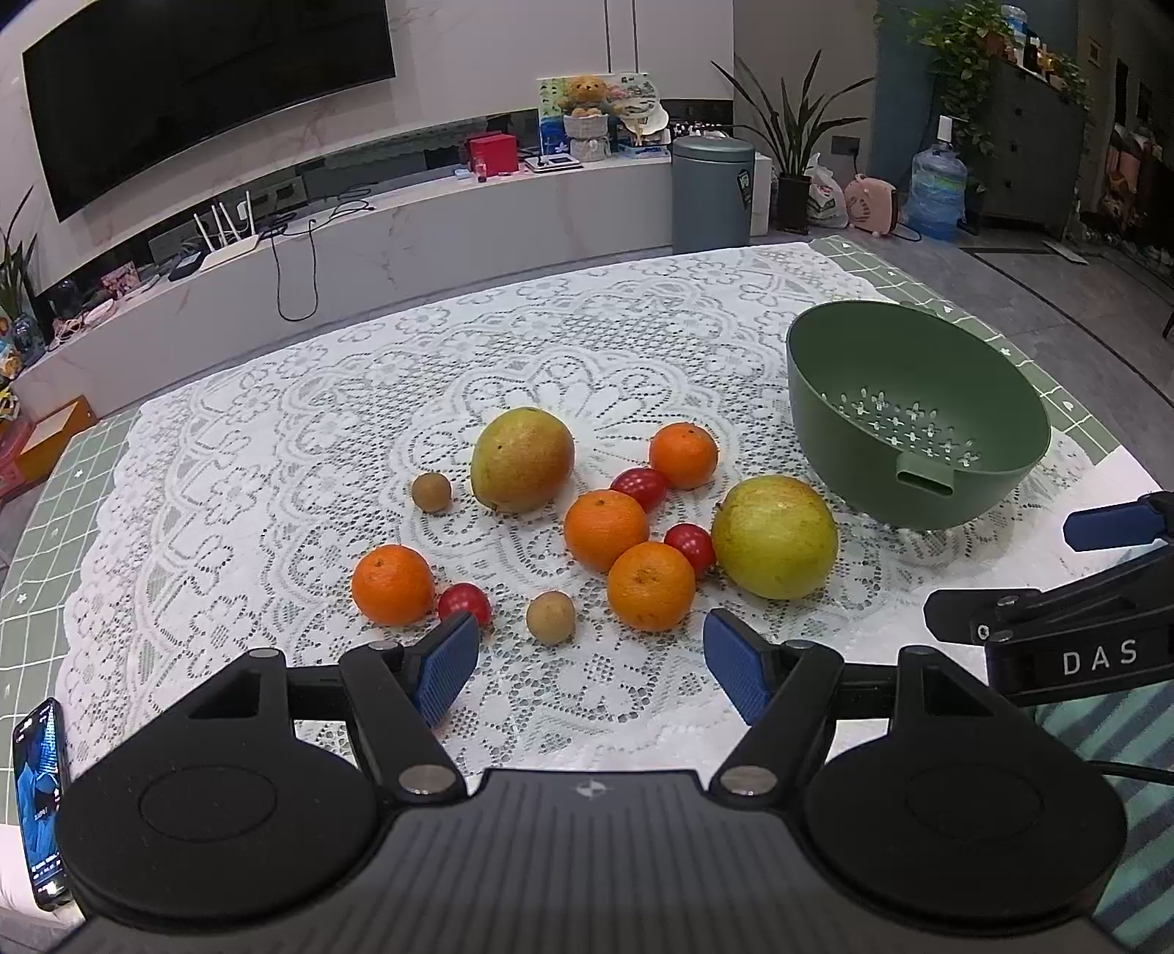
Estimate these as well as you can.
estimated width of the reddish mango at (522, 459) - 5.9 cm.
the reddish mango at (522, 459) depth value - 31.6 cm.
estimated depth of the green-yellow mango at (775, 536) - 25.7 cm.
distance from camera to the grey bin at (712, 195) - 141.3 cm.
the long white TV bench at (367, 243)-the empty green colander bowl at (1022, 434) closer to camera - The empty green colander bowl.
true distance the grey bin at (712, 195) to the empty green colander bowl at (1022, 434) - 138.9 cm.
